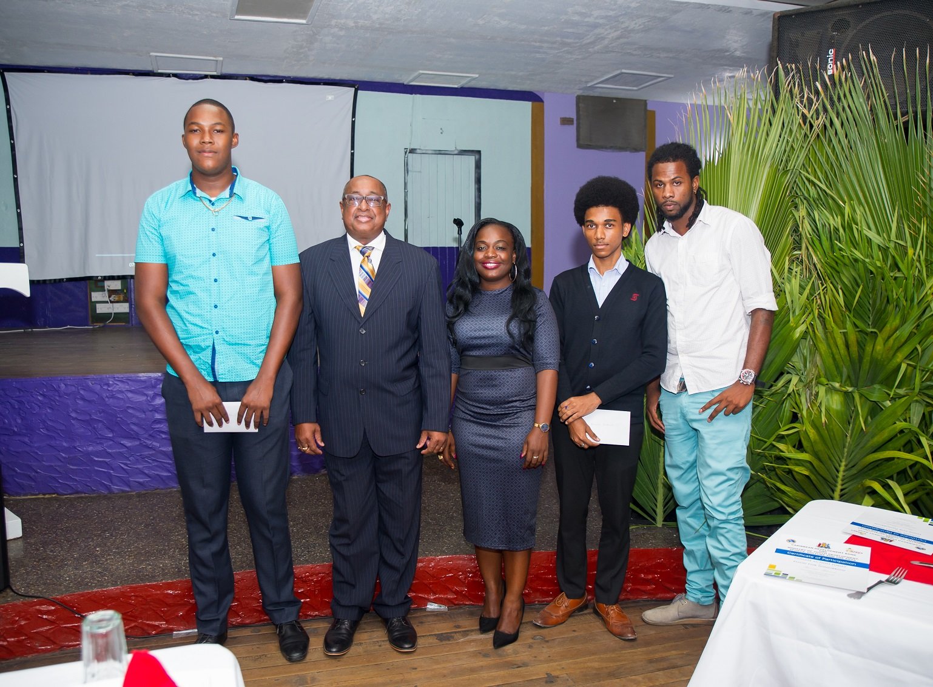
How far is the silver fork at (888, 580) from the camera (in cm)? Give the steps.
Edges: (851, 598), (906, 569)
Real size ≈ 9.9 cm
Size in pixels = √((906 − 851)² + (598 − 569)²) = 62 px
Focal length ≈ 720 px
Depth = focal length × real size / size in pixels = 720 × 9.9 / 62 = 115.0 cm
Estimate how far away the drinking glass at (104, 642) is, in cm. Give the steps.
Edges: (100, 610), (107, 679)
Real size ≈ 7.4 cm
Size in pixels = √((107 − 100)² + (679 − 610)²) = 69 px
Depth = focal length × real size / size in pixels = 720 × 7.4 / 69 = 77.2 cm
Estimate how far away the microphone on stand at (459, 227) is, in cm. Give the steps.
Edges: (455, 218), (461, 251)
Real size ≈ 33.0 cm
Size in pixels = √((461 − 455)² + (251 − 218)²) = 34 px
Depth = focal length × real size / size in pixels = 720 × 33.0 / 34 = 698.8 cm
